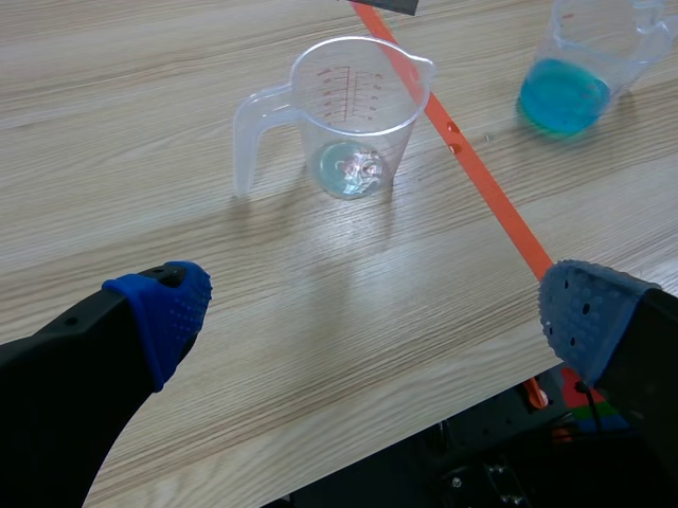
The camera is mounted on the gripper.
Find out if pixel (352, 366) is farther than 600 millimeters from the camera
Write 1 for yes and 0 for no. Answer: 0
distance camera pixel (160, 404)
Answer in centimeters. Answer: I'd estimate 26.4 centimeters.
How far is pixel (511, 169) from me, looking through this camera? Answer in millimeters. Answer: I'd estimate 365 millimeters.
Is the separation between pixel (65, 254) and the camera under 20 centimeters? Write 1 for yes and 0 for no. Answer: 0
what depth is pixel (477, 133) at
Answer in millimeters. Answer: About 381 millimeters.
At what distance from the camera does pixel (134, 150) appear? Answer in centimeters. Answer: It's about 35.1 centimeters away.
